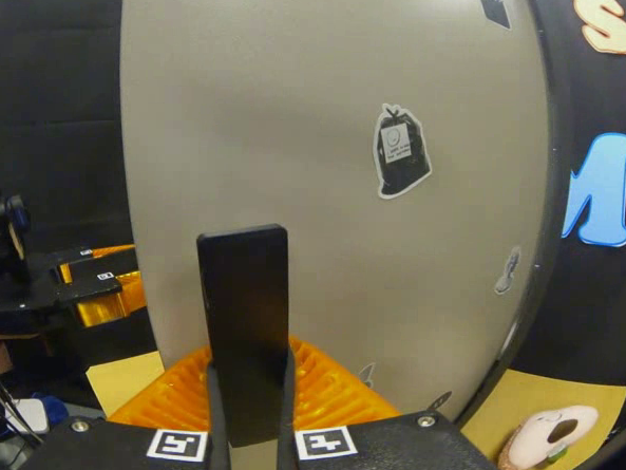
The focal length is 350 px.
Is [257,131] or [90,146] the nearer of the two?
[257,131]

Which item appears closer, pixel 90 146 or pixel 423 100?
pixel 423 100

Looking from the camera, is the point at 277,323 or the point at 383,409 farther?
the point at 277,323

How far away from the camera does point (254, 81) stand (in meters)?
0.119

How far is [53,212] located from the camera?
45.9 centimetres

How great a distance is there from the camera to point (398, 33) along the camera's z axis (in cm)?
13.1

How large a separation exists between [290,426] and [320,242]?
0.088 meters

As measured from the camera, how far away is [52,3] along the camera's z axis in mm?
322

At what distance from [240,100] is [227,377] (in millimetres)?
125

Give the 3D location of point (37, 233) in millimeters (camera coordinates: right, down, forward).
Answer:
(-464, 17, 441)

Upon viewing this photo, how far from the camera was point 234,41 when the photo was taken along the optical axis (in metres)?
0.109

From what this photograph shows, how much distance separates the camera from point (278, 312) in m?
0.124

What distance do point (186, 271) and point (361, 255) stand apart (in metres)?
0.078

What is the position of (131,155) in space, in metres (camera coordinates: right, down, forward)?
(-0.065, -0.031, 0.106)

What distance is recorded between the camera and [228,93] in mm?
116

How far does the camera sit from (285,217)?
0.461 ft

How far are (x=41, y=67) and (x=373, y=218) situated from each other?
59.4cm

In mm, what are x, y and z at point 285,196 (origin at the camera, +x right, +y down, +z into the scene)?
(-11, -18, 138)

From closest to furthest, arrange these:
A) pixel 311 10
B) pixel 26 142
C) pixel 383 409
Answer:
pixel 383 409 < pixel 311 10 < pixel 26 142

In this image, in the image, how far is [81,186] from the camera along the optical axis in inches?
19.71

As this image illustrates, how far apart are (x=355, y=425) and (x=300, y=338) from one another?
0.263 feet

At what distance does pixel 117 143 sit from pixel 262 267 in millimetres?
590

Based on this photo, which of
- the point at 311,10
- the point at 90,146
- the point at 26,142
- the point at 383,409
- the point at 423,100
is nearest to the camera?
the point at 383,409
